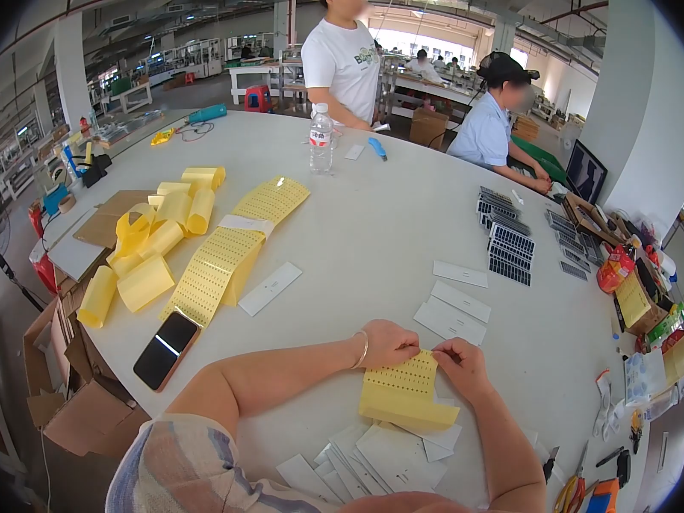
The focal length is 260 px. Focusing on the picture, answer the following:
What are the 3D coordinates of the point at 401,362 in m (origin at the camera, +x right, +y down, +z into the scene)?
(0.092, 0.165, 0.383)

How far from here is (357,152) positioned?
89.6cm

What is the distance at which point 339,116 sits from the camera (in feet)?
3.475

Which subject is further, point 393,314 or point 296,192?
point 296,192

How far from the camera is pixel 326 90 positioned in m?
0.933

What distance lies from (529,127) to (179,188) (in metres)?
3.316

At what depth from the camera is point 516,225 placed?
0.622 meters

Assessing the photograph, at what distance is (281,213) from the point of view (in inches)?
23.66

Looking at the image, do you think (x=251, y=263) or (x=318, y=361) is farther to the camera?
(x=251, y=263)

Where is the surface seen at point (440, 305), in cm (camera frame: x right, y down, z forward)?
(19.0, 9.4, 48.2)

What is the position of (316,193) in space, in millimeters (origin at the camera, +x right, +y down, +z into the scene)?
(-70, -172, 702)

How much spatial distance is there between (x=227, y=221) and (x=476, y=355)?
55.8cm

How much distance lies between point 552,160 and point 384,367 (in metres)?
1.756

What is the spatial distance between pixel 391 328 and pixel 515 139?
1.708 m

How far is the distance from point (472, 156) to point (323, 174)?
0.739 metres

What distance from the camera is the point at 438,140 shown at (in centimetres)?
275.5

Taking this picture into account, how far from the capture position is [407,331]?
14.98 inches

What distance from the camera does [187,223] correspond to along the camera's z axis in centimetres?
53.5

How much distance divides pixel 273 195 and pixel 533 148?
1.693 metres

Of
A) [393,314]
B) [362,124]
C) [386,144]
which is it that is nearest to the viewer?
[393,314]

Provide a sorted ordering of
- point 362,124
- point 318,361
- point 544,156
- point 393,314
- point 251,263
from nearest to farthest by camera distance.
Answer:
point 318,361
point 393,314
point 251,263
point 362,124
point 544,156

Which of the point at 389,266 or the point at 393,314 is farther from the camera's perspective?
the point at 389,266

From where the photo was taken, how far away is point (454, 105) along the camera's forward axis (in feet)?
11.017
